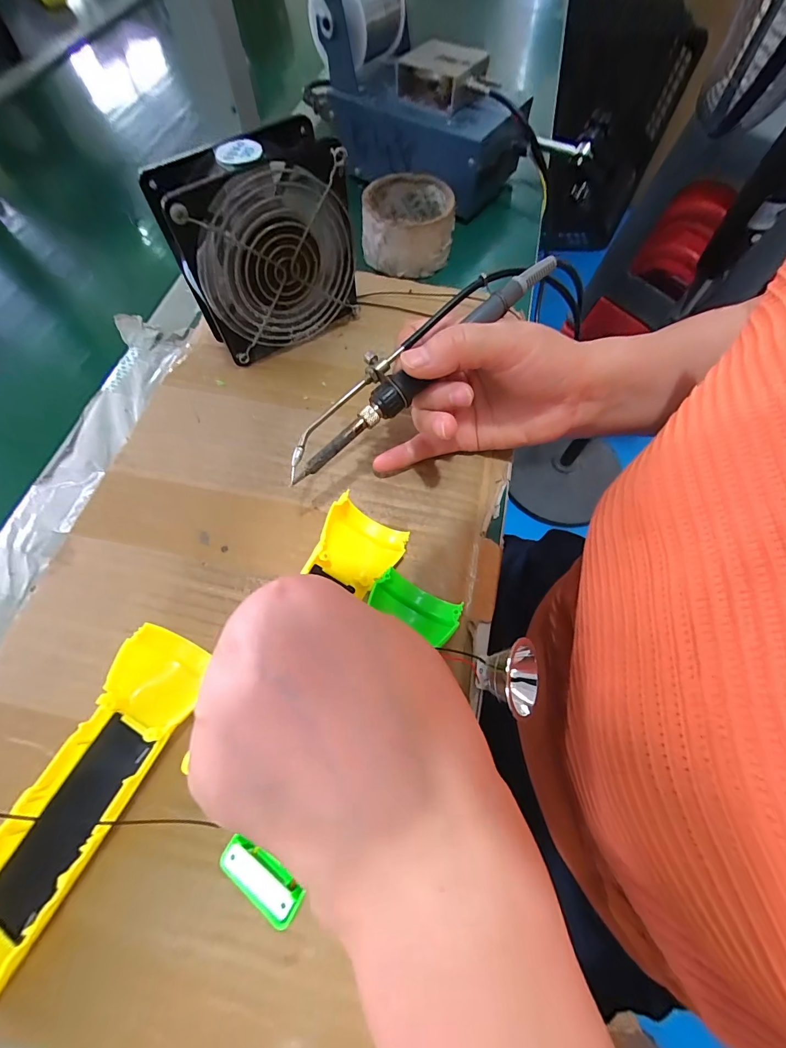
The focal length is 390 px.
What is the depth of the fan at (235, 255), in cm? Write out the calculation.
Endpoints: (230, 139), (310, 339)
Physical span ≈ 16.0 cm
Apparent span = √((310 − 230)² + (339 − 139)²) = 215 px
Distance from the camera = focal length × physical span / apparent span = 390 × 16.0 / 215 = 29.0 cm
